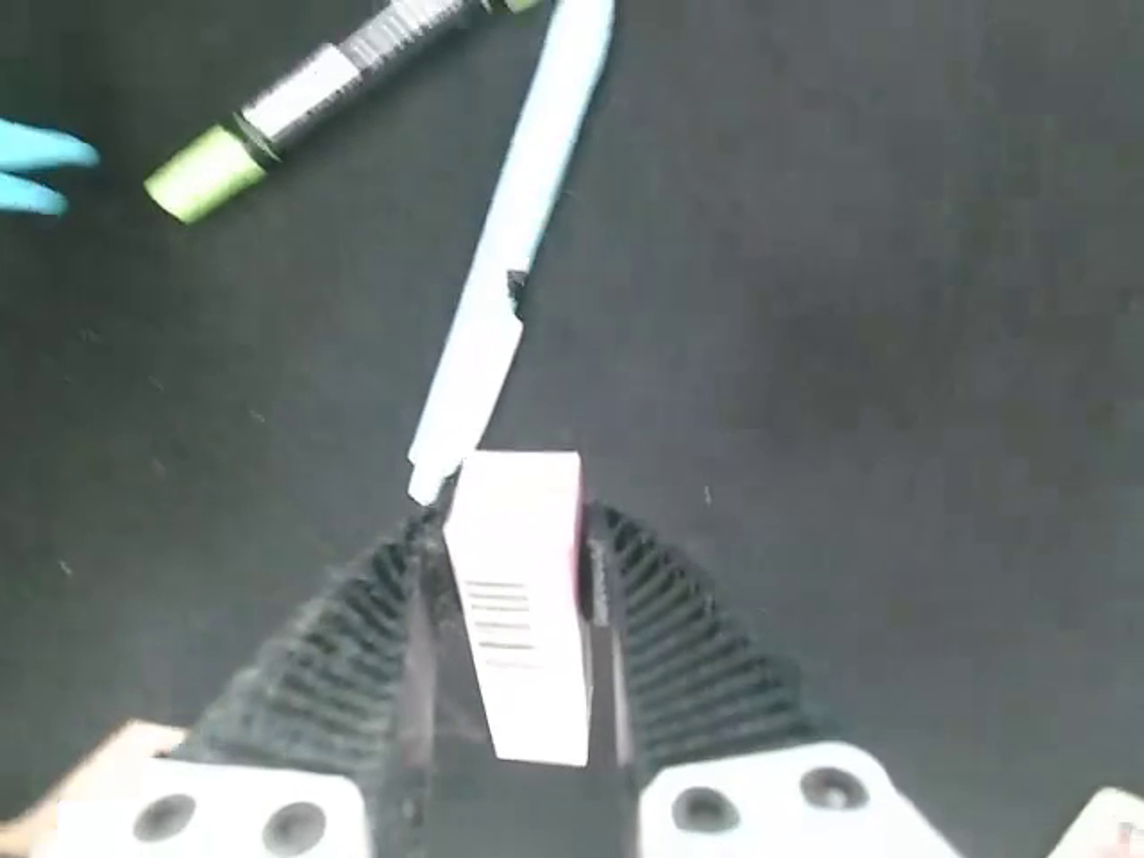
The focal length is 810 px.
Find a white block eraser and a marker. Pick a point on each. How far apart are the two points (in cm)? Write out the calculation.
White block eraser: at (521, 610), depth ~ 12.1 cm
Marker: at (306, 99), depth ~ 20.9 cm
Gap across the image ~ 12.6 cm
Depth gap = 20.9 - 12.1 = 8.8 cm
Distance = sqrt(gap across the image**2 + depth gap**2) = sqrt(12.6**2 + 8.8**2) = 15.4 cm
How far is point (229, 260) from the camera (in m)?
0.220
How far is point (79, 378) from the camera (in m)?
0.223
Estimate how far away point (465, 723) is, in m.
0.258
